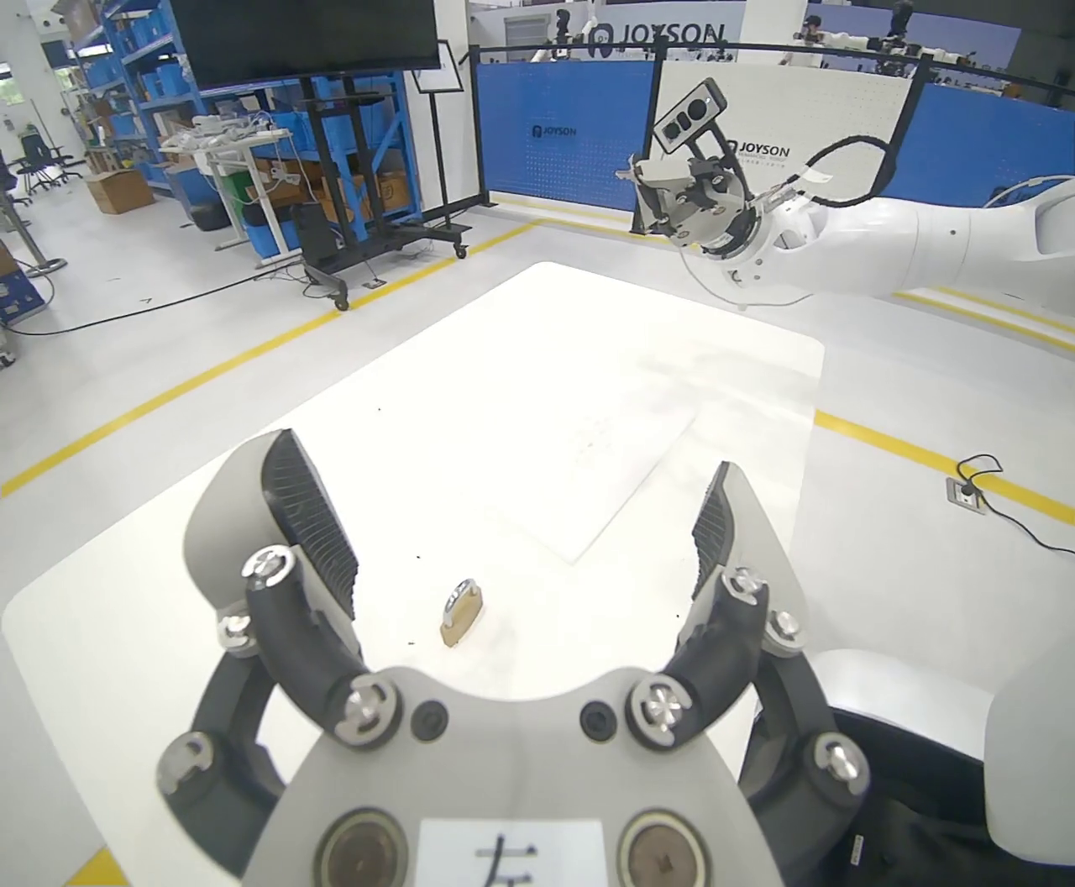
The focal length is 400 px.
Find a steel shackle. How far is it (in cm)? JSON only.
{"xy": [461, 611], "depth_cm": 31.6}
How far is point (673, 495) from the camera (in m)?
0.444
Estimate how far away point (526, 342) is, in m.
0.657
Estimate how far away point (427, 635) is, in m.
0.332
